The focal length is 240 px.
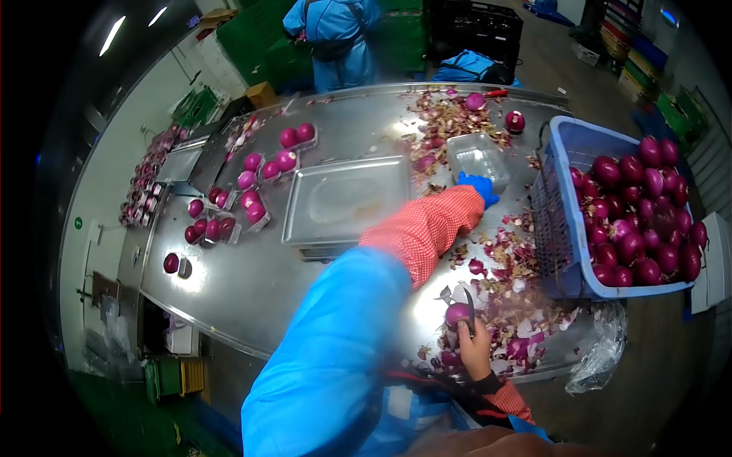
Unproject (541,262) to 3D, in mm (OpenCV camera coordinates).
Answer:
(393, 93, 521)

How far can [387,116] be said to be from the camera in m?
0.833

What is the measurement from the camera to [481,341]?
1.270 feet

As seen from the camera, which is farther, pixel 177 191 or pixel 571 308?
pixel 177 191

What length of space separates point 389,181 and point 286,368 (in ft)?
1.685

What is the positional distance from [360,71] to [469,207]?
122.4cm

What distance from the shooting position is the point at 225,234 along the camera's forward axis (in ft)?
2.328

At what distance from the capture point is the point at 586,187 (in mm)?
501

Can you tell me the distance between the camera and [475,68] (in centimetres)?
114.5

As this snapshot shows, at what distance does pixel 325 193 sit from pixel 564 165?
0.585 metres

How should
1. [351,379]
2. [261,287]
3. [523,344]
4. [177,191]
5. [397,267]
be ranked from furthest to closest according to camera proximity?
[177,191] → [261,287] → [523,344] → [397,267] → [351,379]

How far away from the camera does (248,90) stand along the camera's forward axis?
1.789 meters

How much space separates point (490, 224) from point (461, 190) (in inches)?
10.98

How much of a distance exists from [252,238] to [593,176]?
1113mm

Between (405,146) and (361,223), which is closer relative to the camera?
(361,223)

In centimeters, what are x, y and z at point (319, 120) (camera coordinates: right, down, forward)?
(-32.0, -47.1, 93.0)

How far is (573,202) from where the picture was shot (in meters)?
0.334

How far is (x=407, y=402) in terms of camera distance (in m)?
0.191

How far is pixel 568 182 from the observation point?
0.350 meters

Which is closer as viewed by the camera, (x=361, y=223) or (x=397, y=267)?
(x=397, y=267)

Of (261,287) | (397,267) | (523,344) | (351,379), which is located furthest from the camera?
(261,287)

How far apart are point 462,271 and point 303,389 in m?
0.523

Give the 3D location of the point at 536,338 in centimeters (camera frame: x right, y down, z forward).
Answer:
(36.8, 28.5, 46.4)
